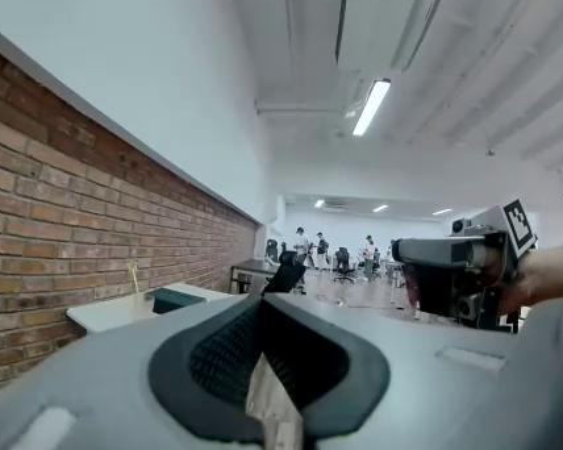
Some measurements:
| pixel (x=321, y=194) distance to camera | 3763 millimeters |
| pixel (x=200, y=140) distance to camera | 1061 millimeters |
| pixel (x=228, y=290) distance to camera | 2414 millimeters |
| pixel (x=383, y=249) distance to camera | 5136 millimeters |
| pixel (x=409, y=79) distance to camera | 2074 millimeters |
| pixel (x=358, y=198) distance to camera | 3753 millimeters |
